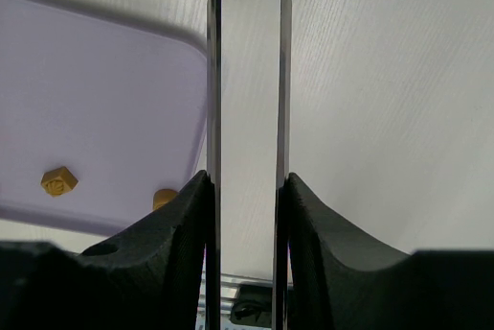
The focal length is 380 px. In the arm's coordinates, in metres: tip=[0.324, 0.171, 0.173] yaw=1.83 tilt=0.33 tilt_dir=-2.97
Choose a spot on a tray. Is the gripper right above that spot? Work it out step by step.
Tray: pixel (98, 97)
Where the gripper would land: (244, 49)
Gap right in the picture ≈ -0.117 m
Gap up in the picture ≈ -0.038 m
Picture right, in the arm's axes = (cos(yaw), sin(yaw)) = (cos(1.83), sin(1.83)) = (-0.256, 0.967)
Picture up, in the arm's axes = (-sin(yaw), cos(yaw)) = (-0.967, -0.256)
Move = gap right × picture right + gap up × picture up = -0.117 × (-0.256, 0.967) + (-0.038) × (-0.967, -0.256) = (0.067, -0.103) m
New position = tip + move = (0.324, 0.171) + (0.067, -0.103) = (0.391, 0.068) m
Distance to move = √(0.067² + (-0.103)²) = 0.123 m
Lined up (within 0.02 m)? 0.123 ≥ 0.02, so no
